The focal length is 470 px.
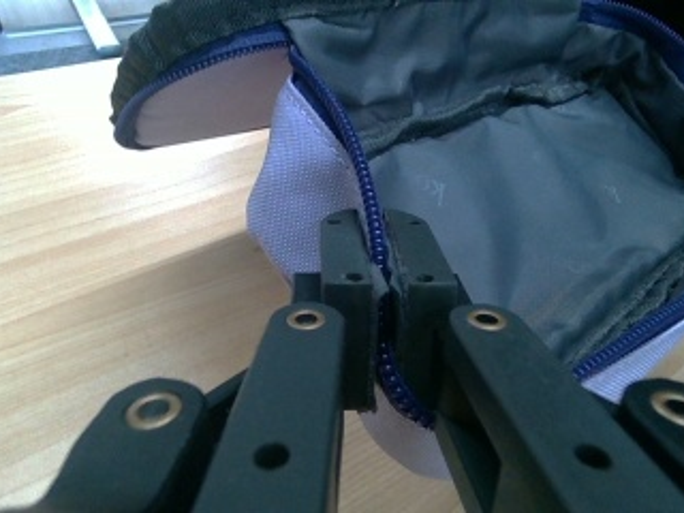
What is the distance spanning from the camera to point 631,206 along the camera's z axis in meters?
0.18

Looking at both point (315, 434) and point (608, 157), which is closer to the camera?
point (315, 434)

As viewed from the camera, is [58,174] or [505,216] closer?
[505,216]

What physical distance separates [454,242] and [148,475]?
129 millimetres

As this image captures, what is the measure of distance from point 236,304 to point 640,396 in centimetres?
19.9

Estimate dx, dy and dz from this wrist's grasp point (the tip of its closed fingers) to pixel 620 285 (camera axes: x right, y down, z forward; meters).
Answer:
(0.096, 0.015, 0.059)

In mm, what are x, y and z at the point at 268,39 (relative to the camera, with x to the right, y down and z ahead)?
(-23, -67, 143)

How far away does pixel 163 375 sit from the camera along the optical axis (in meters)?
0.21

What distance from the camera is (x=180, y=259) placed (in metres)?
0.25

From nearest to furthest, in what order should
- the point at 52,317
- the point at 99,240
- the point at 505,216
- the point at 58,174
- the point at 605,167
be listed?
the point at 505,216
the point at 605,167
the point at 52,317
the point at 99,240
the point at 58,174

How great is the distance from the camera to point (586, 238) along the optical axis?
0.565 ft

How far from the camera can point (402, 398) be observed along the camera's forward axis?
8.6 centimetres

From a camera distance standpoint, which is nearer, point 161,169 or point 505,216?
point 505,216

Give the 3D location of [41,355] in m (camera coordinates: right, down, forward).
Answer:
(-0.133, 0.044, 0.204)

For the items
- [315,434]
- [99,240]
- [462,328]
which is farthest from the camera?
[99,240]

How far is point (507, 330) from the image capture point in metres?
0.07

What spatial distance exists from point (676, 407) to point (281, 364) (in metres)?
0.05

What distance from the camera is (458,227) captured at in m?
0.16

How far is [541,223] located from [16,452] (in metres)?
0.22

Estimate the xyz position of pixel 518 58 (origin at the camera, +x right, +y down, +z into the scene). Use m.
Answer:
(0.074, -0.082, 0.193)

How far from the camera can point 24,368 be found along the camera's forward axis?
20.0cm

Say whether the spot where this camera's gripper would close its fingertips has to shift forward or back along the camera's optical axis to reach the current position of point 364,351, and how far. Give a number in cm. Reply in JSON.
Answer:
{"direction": "back", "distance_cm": 2.3}

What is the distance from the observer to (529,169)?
0.591 ft

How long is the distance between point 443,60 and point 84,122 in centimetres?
23.9

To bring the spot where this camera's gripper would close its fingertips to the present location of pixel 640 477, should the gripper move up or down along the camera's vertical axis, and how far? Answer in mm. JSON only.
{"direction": "down", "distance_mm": 28}

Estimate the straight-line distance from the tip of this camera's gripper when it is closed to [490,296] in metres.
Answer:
0.07

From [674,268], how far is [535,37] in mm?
107
